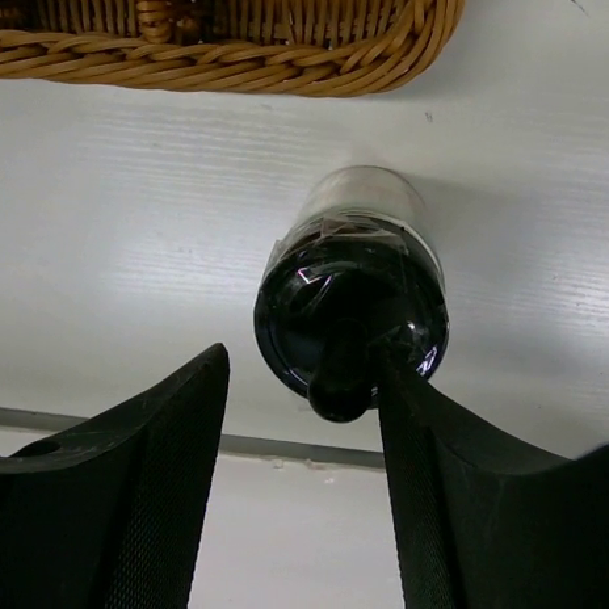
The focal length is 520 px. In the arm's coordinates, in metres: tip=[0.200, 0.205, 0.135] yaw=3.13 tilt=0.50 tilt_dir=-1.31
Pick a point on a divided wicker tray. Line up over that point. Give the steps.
Divided wicker tray: at (278, 15)
Going straight down, the gripper lands at: (306, 342)
Error right in the image ≈ -0.030 m
Error up in the image ≈ 0.101 m
Image right, in the arm's axes = (cos(yaw), sin(yaw)) = (cos(3.13), sin(3.13)) = (-1.000, 0.012)
Image up, in the arm's axes = (-sin(yaw), cos(yaw)) = (-0.012, -1.000)
Move = error right × image right + error up × image up = -0.030 × (-1.000, 0.012) + 0.101 × (-0.012, -1.000) = (0.029, -0.101) m
Goal = tip + move = (0.200, 0.205) + (0.029, -0.101) = (0.229, 0.104) m
Length of the move = √(0.029² + (-0.101)²) = 0.105 m
Lined up before moving (within 0.02 m)? 0.105 ≥ 0.02, so no
